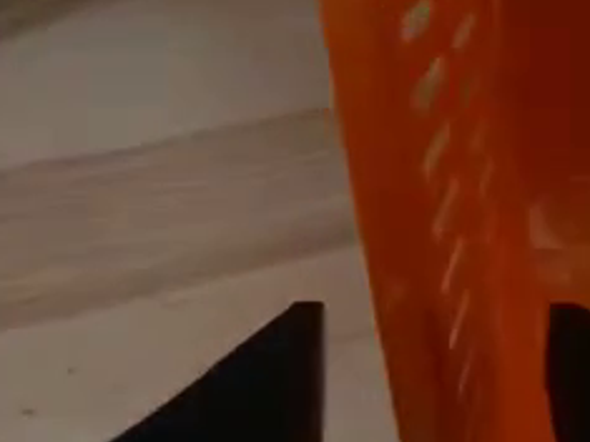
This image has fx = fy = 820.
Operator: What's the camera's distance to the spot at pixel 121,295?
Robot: 143 millimetres
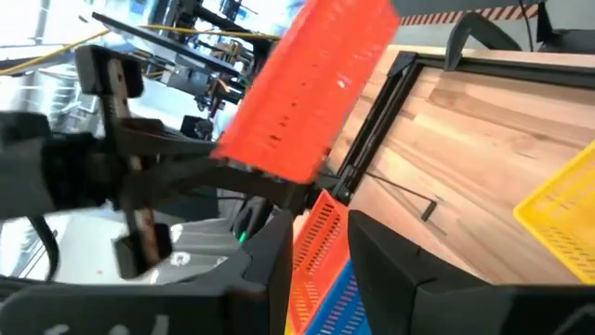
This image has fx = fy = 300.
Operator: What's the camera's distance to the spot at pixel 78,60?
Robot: 223 millimetres
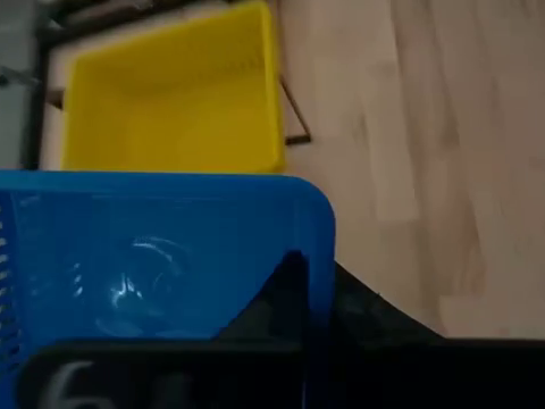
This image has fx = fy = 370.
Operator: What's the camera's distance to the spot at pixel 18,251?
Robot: 161 millimetres
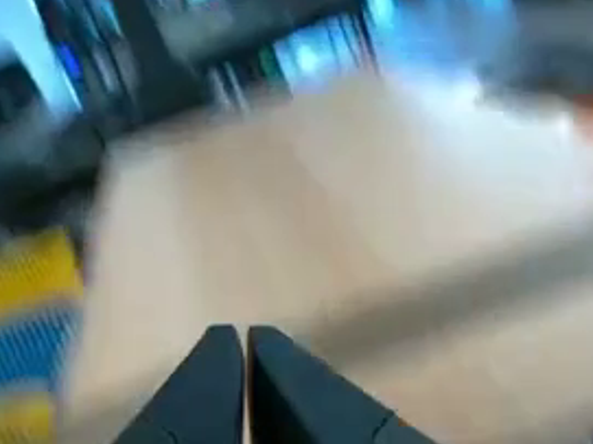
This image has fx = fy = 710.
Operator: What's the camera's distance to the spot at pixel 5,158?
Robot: 1109 millimetres
